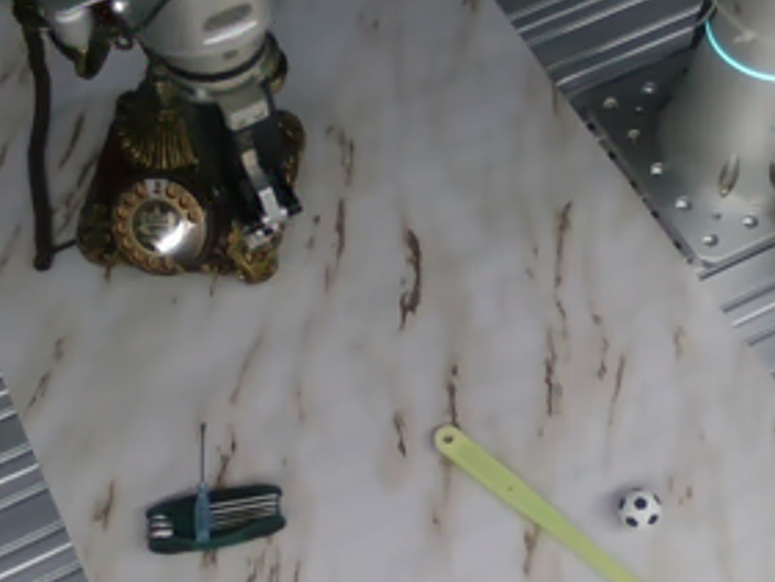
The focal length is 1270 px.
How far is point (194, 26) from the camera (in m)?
0.71
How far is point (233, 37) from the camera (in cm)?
73.1
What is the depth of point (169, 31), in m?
0.72
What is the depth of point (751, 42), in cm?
106.2
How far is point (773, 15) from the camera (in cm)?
102.7
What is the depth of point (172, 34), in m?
0.72
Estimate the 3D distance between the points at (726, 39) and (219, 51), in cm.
51.4
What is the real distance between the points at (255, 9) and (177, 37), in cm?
4.7
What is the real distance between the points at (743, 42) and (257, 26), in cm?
49.2
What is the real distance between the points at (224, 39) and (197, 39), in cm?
1.6
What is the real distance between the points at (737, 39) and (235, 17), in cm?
51.0
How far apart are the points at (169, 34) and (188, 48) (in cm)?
1.4
